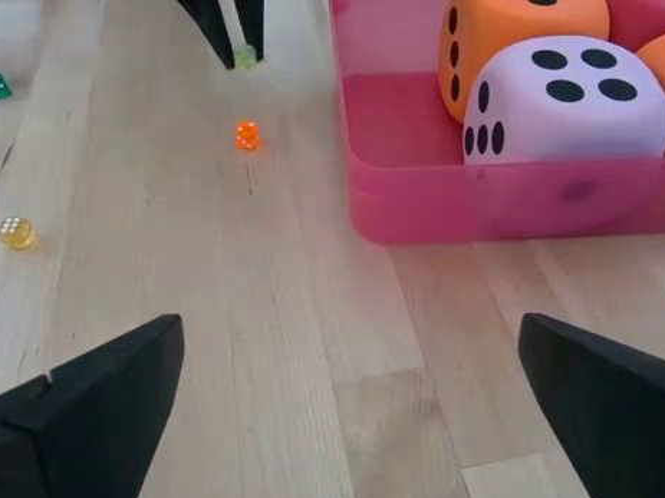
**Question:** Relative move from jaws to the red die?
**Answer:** right by 175 mm, up by 83 mm and forward by 204 mm

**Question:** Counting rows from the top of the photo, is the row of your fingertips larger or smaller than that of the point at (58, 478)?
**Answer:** smaller

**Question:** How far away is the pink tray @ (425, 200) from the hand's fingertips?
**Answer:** 144 mm

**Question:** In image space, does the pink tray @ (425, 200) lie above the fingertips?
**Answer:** yes

